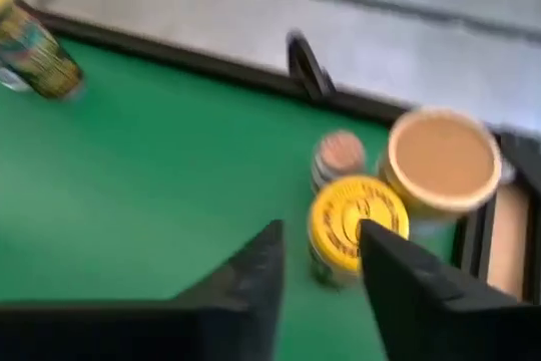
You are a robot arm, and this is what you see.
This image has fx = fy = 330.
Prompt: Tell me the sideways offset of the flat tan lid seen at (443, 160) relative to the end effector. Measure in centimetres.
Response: Right 7.3 centimetres.

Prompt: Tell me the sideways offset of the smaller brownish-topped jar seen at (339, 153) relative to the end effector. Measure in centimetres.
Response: Right 2.4 centimetres.

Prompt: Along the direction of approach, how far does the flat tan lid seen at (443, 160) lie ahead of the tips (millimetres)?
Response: 75 millimetres.

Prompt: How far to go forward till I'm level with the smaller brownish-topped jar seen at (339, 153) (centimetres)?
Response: 13.1 centimetres.

